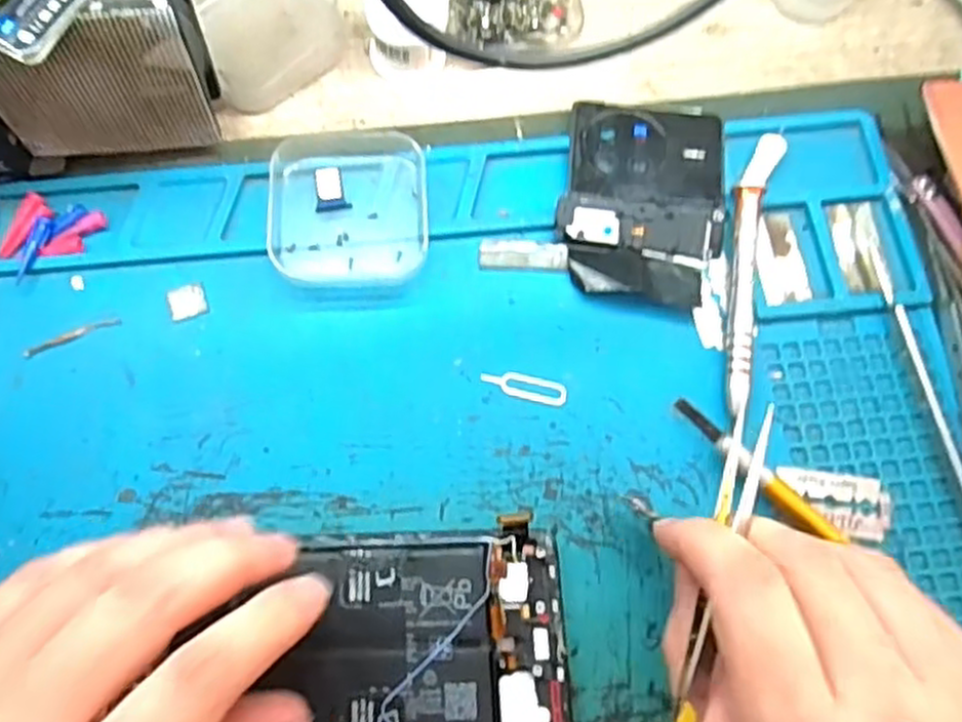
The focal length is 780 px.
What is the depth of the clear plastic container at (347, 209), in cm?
31.5
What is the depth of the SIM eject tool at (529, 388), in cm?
29.8
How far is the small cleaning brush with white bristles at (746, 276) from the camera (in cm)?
30.7
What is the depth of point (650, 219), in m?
0.314
